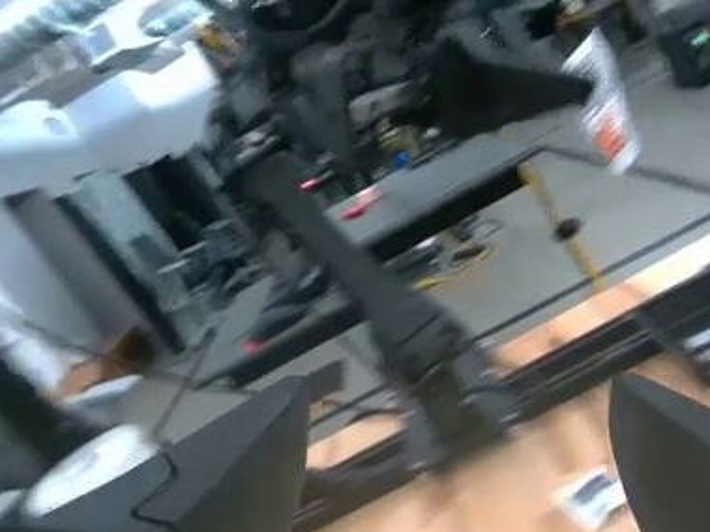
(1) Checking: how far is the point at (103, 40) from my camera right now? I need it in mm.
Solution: It's 5111 millimetres away.
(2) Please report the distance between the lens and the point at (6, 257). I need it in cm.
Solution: Roughly 523.8 centimetres.
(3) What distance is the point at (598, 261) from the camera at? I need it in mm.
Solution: The depth is 2796 millimetres.
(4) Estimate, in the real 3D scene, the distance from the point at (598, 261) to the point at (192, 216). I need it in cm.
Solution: That's roughly 388.1 centimetres.
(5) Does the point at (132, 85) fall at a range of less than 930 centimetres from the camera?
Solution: Yes.
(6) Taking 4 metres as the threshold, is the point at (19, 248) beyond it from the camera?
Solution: Yes.
